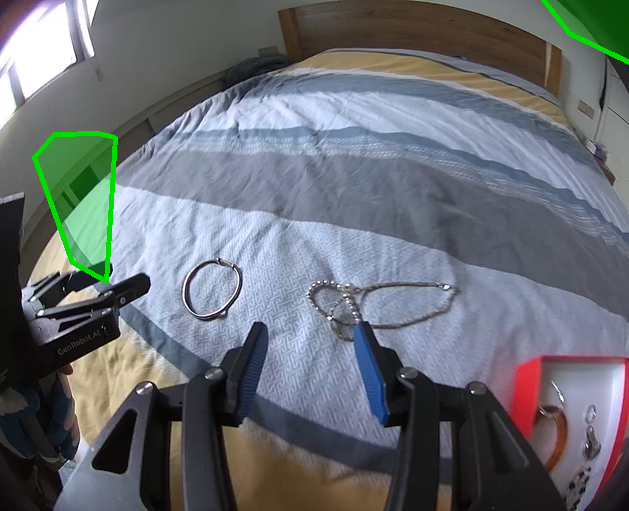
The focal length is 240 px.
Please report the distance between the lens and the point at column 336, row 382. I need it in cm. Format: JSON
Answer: {"estimate_cm": 16.3}
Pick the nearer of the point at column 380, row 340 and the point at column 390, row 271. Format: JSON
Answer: {"estimate": "point at column 380, row 340"}
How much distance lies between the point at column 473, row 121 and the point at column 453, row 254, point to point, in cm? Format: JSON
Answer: {"estimate_cm": 47.6}
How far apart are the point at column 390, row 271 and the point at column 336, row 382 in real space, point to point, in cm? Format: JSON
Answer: {"estimate_cm": 11.0}
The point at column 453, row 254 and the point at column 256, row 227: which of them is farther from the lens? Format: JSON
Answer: {"estimate": "point at column 256, row 227"}
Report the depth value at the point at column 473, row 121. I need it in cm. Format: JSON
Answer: {"estimate_cm": 41.7}
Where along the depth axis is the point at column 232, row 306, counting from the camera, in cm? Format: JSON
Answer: {"estimate_cm": 21.7}
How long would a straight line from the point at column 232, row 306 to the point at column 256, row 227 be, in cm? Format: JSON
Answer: {"estimate_cm": 10.1}
